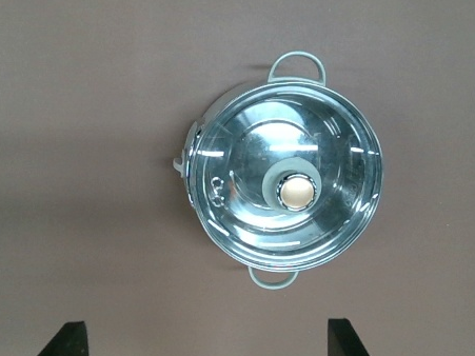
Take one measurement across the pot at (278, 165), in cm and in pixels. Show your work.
Physical size ≈ 24.1 cm
Edge pixels: (203, 226), (364, 118)
Apparent size = √((364 - 203)² + (226 - 118)²) = 194 px
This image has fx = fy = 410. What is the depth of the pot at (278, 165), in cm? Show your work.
Distance from the camera = focal length × physical size / apparent size = 410 × 24.1 / 194 = 50.9 cm
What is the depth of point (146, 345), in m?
0.692
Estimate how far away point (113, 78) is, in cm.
58.9
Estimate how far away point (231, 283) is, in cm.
67.6
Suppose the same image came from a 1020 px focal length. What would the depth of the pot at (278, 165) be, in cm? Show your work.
Distance from the camera = focal length × physical size / apparent size = 1020 × 24.1 / 194 = 126.7 cm
